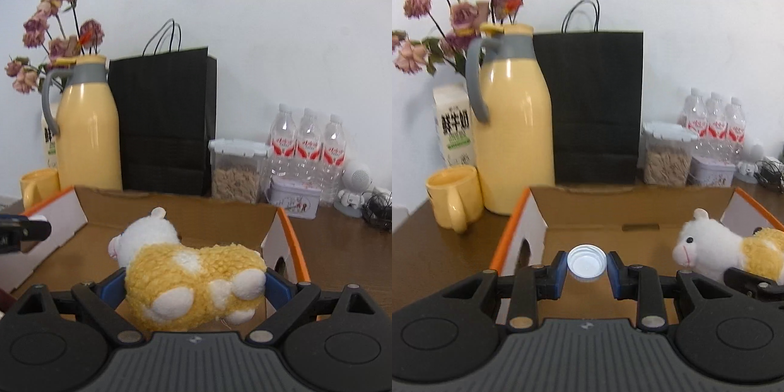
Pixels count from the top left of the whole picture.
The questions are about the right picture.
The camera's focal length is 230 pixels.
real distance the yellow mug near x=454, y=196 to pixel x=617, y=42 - 39 centimetres.
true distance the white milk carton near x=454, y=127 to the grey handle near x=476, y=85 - 18 centimetres.
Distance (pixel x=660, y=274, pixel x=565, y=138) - 33 centimetres.
